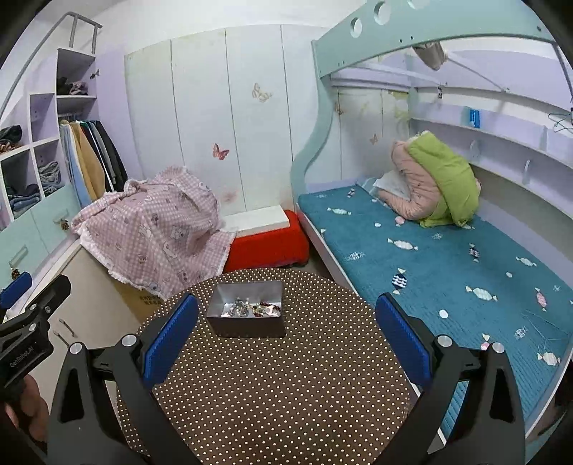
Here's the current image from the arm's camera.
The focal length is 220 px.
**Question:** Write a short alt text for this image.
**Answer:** Robot grippers in a compact bedroom with a bed, a clothes rack and a dotted tabletop.

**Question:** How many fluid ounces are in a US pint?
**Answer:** 16 fluid ounces

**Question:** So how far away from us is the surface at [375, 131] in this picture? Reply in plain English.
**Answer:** In camera coordinates, the surface at [375, 131] has a depth of 5.2 ft.

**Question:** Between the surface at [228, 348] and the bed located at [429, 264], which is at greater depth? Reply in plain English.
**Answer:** From the camera's viewpoint, the farther of the surface at [228, 348] and the bed located at [429, 264] is the bed located at [429, 264].

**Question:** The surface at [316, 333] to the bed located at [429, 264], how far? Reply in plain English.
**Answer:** Taking depth into account, the surface at [316, 333] and the bed located at [429, 264] are 2.6 ft apart.

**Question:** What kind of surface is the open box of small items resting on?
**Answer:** It rests on a dark surface covered in small light polka dots.

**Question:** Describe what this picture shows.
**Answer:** Two black and blue robot grippers reach into a small bedroom with a polka-dot surface in front, a blue patterned bed on the right, and shelves with hanging clothes on the left.

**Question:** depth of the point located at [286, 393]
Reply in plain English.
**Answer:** Seen from the camera, the point located at [286, 393] lies at a depth of 0.9 ft.

